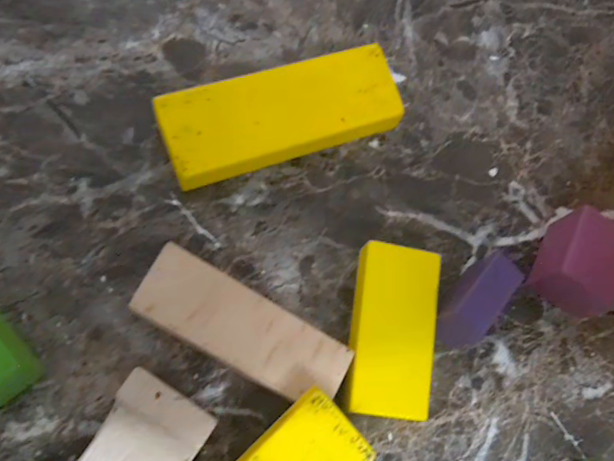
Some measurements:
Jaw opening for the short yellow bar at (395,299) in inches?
1.2 in
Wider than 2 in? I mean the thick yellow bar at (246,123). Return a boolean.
False
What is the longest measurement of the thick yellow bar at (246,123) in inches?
3.5 in
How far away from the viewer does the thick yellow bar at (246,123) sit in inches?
8.3 in
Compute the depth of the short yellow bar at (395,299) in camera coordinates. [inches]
8.6 in
